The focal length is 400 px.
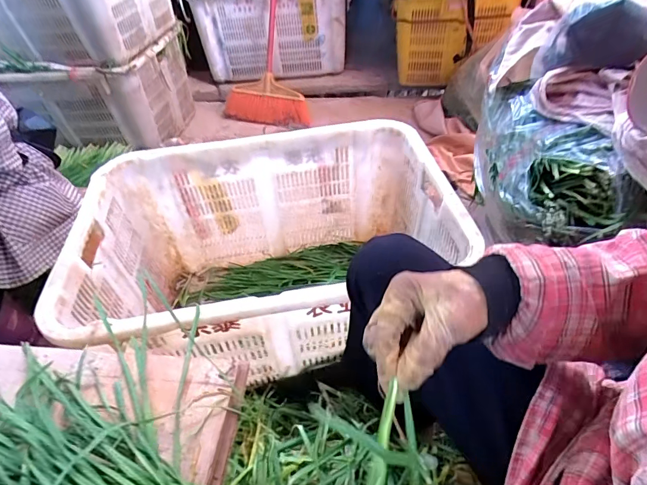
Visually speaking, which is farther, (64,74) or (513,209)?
(64,74)

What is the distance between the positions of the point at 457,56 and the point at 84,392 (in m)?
1.58

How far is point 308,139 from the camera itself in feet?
2.85

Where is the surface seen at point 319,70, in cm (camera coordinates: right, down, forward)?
(-1.9, -72.3, 170.1)

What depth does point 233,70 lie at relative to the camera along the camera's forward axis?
174.3cm

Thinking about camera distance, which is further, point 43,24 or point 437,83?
point 437,83

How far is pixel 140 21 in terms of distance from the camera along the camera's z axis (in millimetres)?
1257

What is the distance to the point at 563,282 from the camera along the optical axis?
0.32 m

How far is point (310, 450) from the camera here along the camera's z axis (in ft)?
1.73

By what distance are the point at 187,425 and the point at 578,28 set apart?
30.06 inches

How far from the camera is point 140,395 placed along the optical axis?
1.440 ft

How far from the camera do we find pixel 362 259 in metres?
0.47

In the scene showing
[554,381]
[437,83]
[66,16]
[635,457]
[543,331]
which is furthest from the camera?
[437,83]

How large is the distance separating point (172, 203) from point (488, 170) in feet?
2.25

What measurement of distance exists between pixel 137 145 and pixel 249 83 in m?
0.53

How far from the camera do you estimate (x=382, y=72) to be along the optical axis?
158.1 cm

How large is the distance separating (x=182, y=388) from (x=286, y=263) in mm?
624

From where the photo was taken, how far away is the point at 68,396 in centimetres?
43.9

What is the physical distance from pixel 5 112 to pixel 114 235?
31.2cm

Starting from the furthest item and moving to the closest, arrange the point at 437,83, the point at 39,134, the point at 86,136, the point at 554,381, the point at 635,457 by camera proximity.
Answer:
the point at 437,83, the point at 86,136, the point at 39,134, the point at 554,381, the point at 635,457

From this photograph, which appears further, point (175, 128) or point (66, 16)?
point (175, 128)

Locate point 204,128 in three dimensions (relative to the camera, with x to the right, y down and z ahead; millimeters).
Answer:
(-473, -452, 1600)

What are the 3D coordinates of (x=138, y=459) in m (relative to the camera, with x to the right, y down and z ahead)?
(-0.171, 0.201, 0.374)
